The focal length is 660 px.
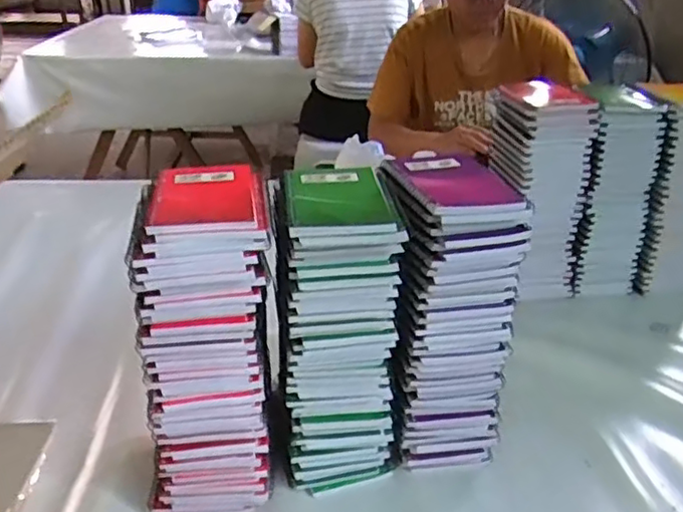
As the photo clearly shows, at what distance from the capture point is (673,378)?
0.784 m

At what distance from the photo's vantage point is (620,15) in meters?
2.050

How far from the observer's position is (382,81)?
5.095 ft

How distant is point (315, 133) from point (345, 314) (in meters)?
1.977

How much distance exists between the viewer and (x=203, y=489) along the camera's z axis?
1.900 ft

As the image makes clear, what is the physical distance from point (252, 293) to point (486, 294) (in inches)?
7.92

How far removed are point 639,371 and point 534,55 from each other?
928 millimetres

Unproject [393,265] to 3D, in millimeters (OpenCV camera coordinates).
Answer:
(41, 8, 519)

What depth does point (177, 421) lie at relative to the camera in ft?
1.802

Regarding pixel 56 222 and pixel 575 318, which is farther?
pixel 56 222

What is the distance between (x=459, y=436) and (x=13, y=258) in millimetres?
818

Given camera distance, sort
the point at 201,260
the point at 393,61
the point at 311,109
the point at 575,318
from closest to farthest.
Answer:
the point at 201,260 < the point at 575,318 < the point at 393,61 < the point at 311,109

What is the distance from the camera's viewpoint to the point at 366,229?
0.497 m

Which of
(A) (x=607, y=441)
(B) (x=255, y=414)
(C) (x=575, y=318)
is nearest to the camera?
(B) (x=255, y=414)

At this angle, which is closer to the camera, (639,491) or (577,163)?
(639,491)

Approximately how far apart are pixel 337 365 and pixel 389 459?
0.136m

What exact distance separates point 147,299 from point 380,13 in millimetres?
1956

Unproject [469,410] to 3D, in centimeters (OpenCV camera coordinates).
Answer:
(12.2, 14.6, 62.2)

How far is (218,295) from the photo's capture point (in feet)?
1.690

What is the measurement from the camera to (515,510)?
1.973ft

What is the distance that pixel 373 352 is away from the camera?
1.843 feet

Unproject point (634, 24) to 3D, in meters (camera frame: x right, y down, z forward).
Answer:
(0.891, -0.704, 1.983)

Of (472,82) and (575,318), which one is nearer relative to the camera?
(575,318)
